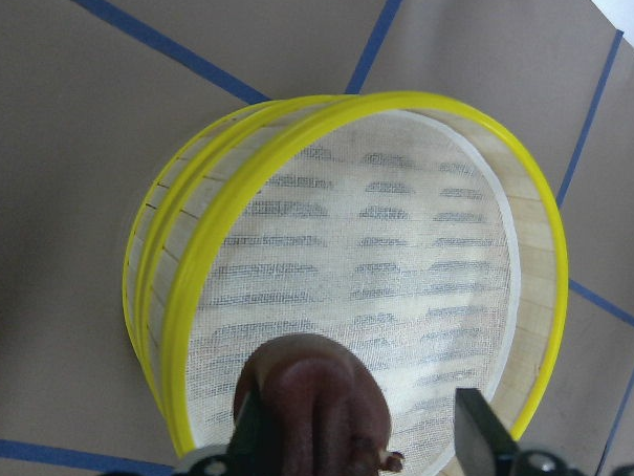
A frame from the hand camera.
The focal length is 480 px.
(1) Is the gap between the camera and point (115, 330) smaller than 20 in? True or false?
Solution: True.
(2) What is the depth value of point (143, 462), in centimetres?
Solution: 30.1 cm or so.
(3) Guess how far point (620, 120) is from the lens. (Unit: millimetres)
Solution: Roughly 473 mm.
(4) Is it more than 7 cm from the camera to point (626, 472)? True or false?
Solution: True.
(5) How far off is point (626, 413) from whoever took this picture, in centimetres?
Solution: Depth: 55.4 cm.
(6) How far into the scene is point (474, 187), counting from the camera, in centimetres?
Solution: 27.0 cm or so.
